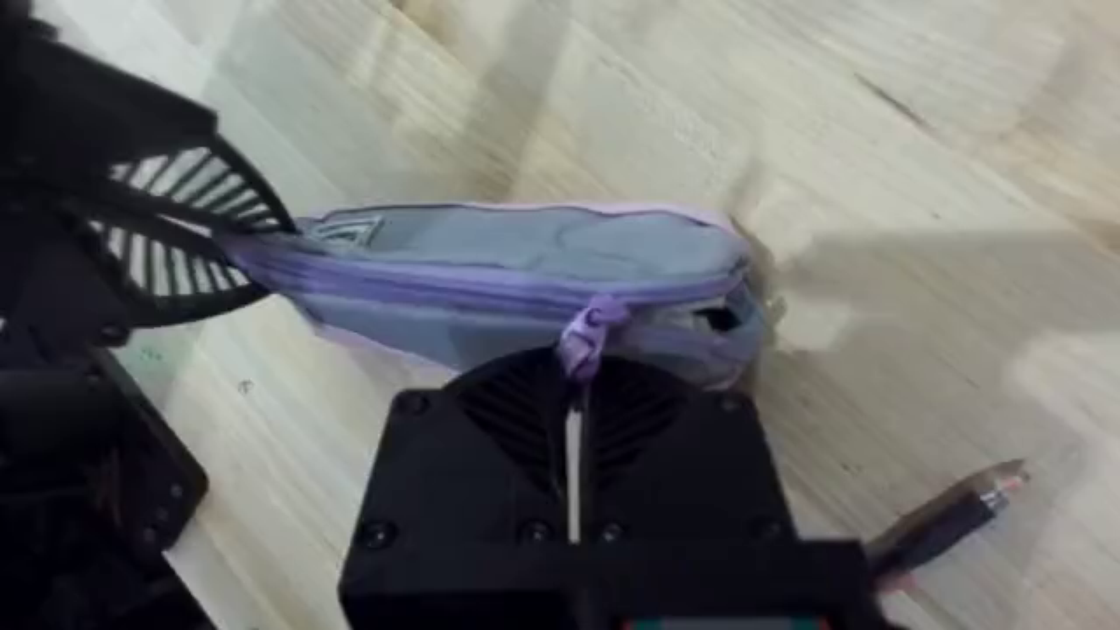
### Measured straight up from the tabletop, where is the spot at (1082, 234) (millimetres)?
roughly 0mm

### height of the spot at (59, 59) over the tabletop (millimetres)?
roughly 149mm

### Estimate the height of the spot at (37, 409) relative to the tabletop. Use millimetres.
roughly 53mm

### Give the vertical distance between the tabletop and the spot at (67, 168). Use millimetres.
roughly 144mm

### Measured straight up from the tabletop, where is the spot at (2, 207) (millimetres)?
roughly 154mm

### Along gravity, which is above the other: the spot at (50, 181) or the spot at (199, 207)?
the spot at (50, 181)

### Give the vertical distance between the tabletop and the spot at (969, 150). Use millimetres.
roughly 0mm

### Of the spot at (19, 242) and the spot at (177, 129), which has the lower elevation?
the spot at (177, 129)

